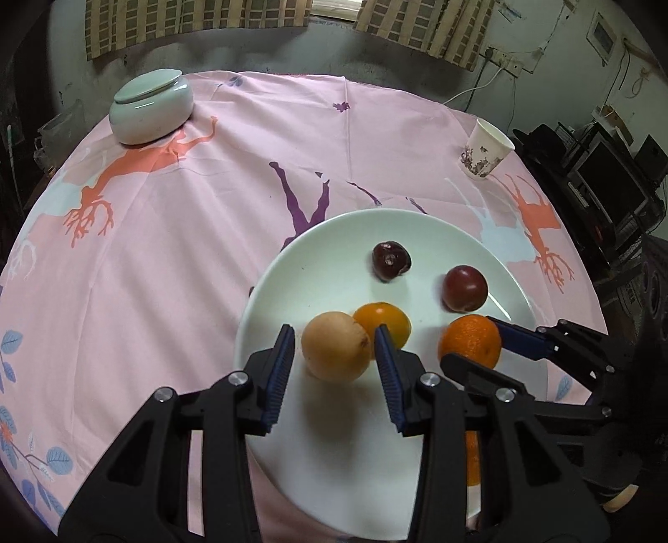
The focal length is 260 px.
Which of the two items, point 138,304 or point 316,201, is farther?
point 316,201

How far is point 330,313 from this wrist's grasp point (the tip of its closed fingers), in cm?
1.5

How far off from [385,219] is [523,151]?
1.207 m

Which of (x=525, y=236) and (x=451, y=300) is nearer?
(x=451, y=300)

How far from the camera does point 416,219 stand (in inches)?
8.51

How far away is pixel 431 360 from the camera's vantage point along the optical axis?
17.8 centimetres

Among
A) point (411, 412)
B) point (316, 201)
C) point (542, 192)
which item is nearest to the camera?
point (411, 412)

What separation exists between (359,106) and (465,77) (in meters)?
0.800

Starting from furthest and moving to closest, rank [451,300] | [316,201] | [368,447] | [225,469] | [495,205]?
[495,205], [316,201], [451,300], [368,447], [225,469]

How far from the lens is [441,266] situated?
0.219m

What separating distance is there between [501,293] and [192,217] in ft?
0.980

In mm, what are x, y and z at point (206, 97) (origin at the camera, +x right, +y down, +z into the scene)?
(-222, -291, 334)

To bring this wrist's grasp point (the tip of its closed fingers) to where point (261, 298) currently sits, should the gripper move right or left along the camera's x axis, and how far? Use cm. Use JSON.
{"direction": "left", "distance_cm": 4.3}

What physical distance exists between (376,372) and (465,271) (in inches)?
4.12

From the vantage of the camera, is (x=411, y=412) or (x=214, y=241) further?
(x=214, y=241)

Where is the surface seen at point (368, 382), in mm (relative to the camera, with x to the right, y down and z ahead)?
(23, 81, 162)

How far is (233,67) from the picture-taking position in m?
0.705

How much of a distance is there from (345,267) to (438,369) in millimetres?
109

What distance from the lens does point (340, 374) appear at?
0.131 metres

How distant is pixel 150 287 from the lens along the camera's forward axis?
167mm

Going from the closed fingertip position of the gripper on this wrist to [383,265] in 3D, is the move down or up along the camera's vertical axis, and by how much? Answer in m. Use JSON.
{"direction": "up", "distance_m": 0.034}

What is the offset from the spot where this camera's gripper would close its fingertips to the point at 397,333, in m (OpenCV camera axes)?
(0.040, 0.008, 0.023)

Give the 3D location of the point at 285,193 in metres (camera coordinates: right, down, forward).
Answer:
(-0.047, -0.070, 0.241)

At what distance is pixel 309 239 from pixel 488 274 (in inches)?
6.72

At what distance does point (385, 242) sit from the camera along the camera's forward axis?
0.653 ft

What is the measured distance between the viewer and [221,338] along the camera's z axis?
16.2cm

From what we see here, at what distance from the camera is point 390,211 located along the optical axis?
0.691 feet
